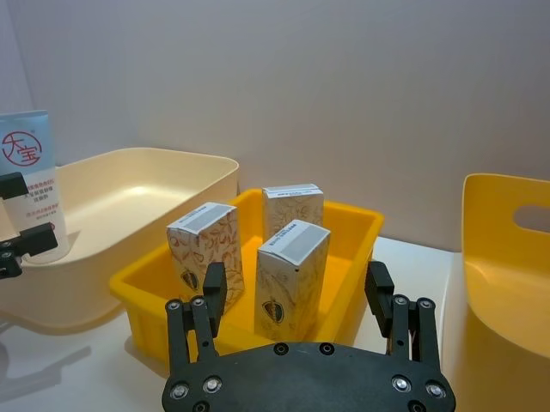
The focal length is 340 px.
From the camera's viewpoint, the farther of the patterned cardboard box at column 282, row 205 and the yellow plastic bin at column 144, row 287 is the patterned cardboard box.
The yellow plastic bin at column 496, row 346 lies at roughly 16.2 centimeters from the camera.
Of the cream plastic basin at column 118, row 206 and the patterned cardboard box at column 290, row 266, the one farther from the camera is the cream plastic basin.
